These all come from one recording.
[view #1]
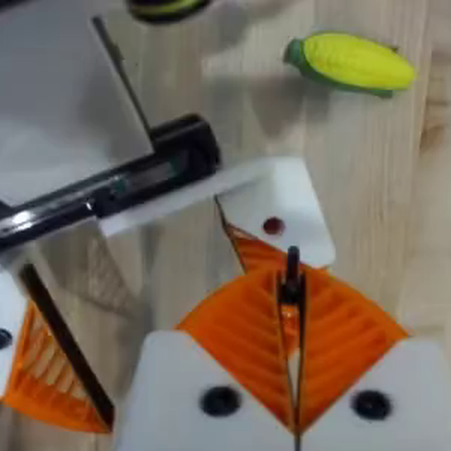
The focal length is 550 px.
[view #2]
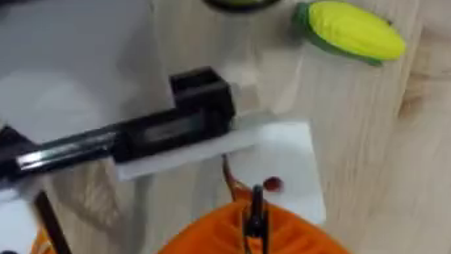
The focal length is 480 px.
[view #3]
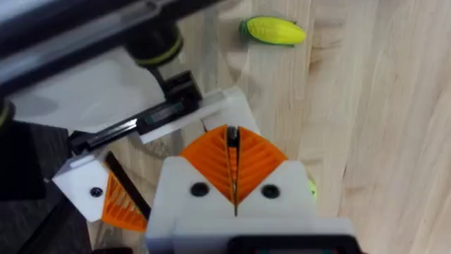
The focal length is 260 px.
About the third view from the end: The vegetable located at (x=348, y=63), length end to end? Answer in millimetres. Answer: Around 92 mm long.
